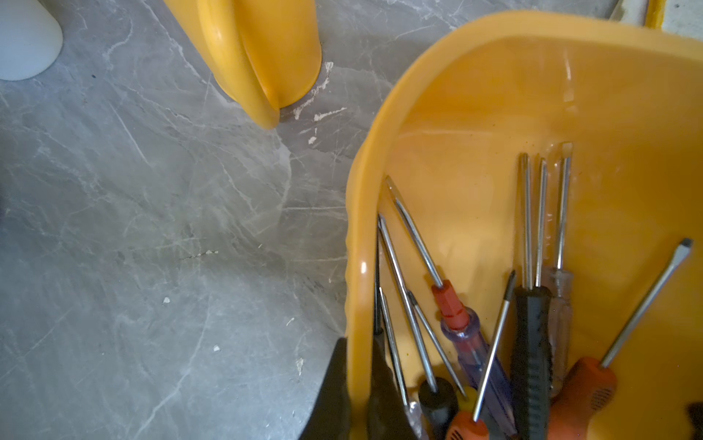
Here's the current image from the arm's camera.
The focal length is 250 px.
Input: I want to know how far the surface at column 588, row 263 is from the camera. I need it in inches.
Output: 5.9 inches
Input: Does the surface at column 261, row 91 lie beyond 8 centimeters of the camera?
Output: yes
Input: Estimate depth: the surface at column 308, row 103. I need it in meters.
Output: 0.206 meters
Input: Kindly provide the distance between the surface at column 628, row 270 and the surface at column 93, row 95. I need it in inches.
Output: 15.3 inches
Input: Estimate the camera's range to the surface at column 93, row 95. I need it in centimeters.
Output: 19.8 centimeters
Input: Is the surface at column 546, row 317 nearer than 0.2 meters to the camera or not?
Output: yes
